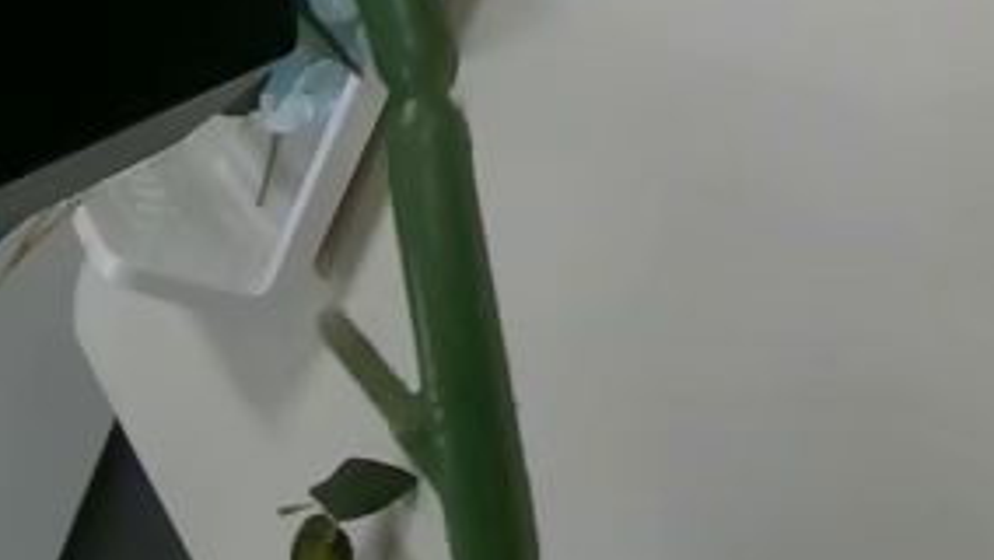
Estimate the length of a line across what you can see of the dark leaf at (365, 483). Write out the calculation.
Actual size ≈ 4.2 cm
Endpoints: (321, 506), (396, 469)
Size in the image = sqrt((396 - 321)^2 + (506 - 469)^2) = 84 px
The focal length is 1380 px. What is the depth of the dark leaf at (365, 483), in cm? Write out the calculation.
Depth = focal length * actual size / size in the image = 1380 * 4.2 / 84 = 69.0 cm
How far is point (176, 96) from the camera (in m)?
0.137
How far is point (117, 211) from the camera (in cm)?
81.0
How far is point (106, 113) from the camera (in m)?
0.128
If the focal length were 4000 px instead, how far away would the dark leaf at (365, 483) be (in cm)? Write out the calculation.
Depth = focal length * actual size / size in the image = 4000 * 4.2 / 84 = 200.0 cm
